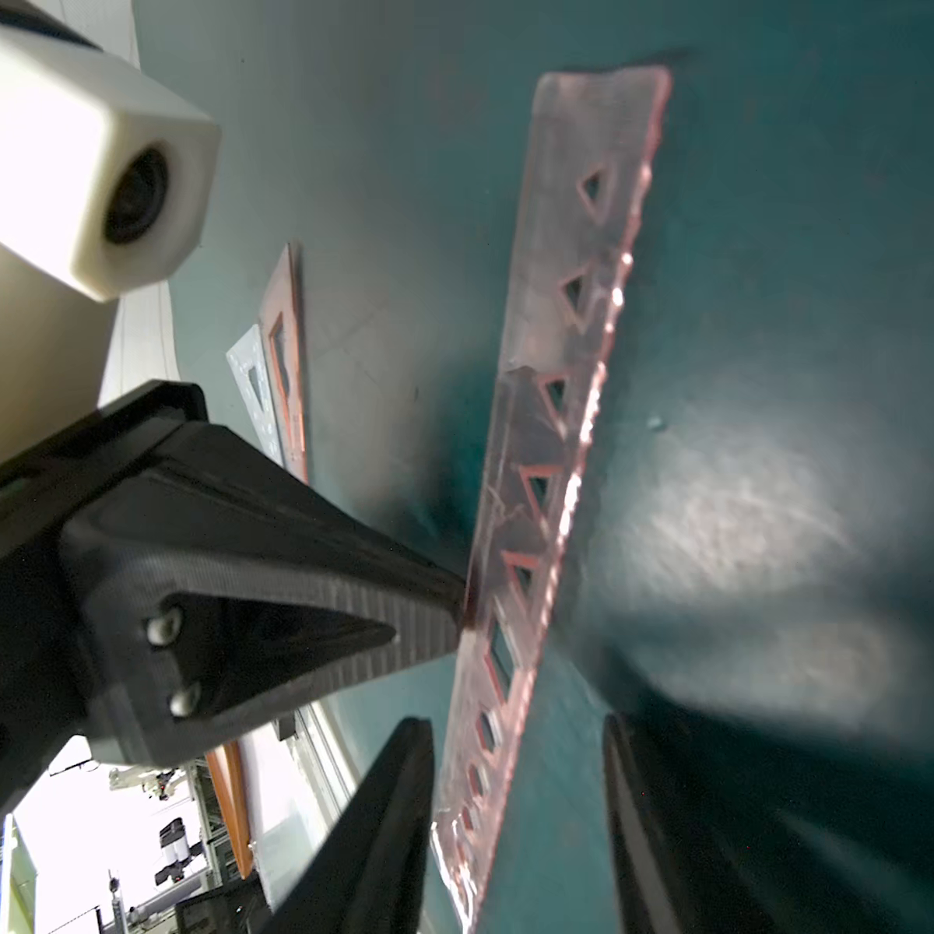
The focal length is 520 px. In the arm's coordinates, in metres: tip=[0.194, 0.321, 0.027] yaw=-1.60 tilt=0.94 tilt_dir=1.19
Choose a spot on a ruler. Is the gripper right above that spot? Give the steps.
Ruler: pixel (558, 389)
Spot straight below the gripper: (582, 711)
Gap right in the image ≈ -0.006 m
Gap up in the image ≈ 0.061 m
Image right, in the arm's axes = (cos(yaw), sin(yaw)) = (cos(-1.60), sin(-1.60)) = (-0.029, -1.000)
Image up, in the arm's axes = (-sin(yaw), cos(yaw)) = (1.000, -0.029)
Move = gap right · image right + gap up · image up = -0.006 · (-0.029, -1.000) + 0.061 · (1.000, -0.029) = (0.061, 0.004) m
New position = tip + move = (0.194, 0.321) + (0.061, 0.004) = (0.255, 0.325) m
Length of the move = √(0.061² + 0.004²) = 0.061 m
Lined up (within 0.02 m)? 0.061 ≥ 0.02, so no
